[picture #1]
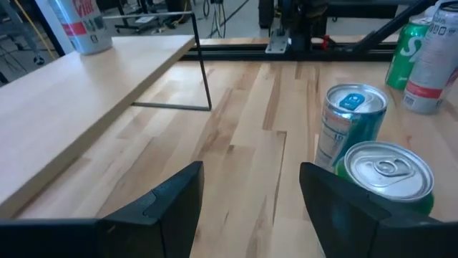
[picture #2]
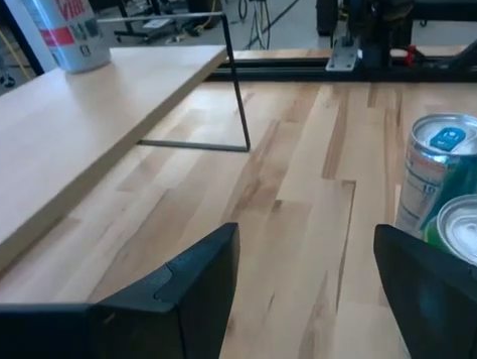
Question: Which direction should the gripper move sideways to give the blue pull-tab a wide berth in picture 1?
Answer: Left

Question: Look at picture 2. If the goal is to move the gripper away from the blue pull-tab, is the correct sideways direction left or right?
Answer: Left

